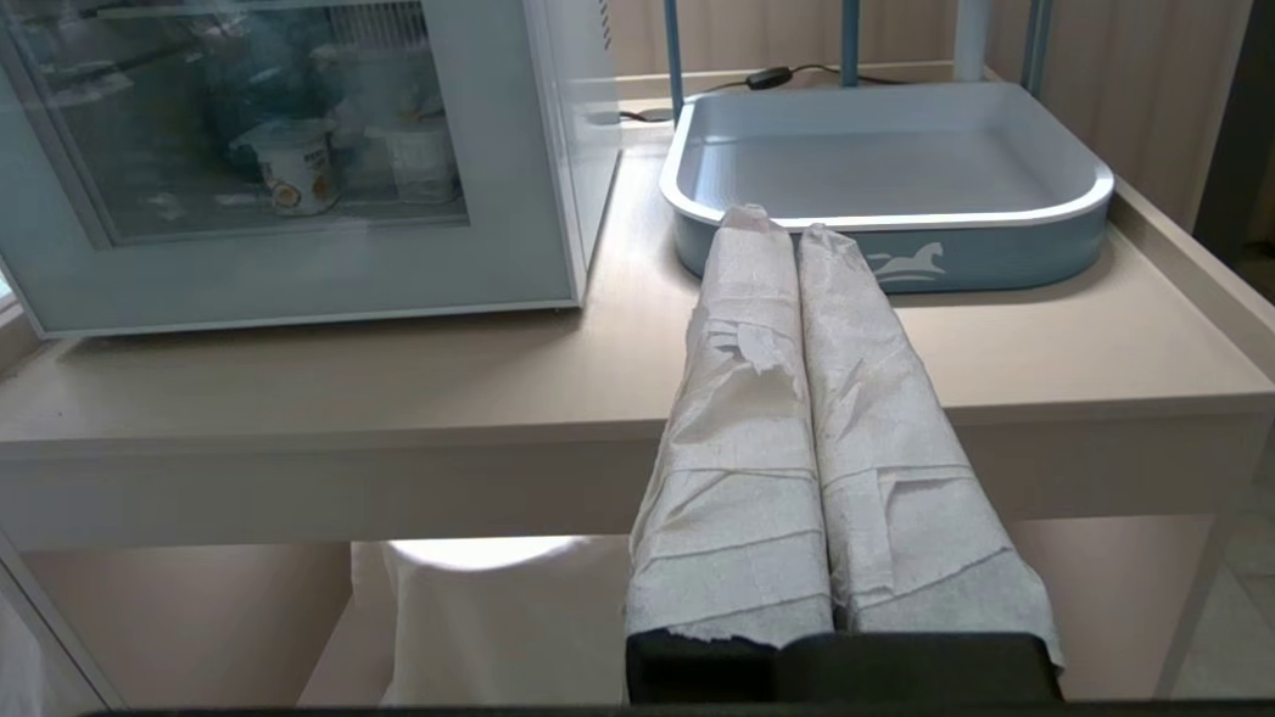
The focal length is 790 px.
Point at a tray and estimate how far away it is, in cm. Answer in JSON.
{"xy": [940, 171], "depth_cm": 74.9}
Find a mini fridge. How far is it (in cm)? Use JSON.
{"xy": [182, 132], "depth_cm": 52.2}
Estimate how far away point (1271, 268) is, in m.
2.156
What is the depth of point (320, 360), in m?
0.526
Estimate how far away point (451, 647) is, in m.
0.717
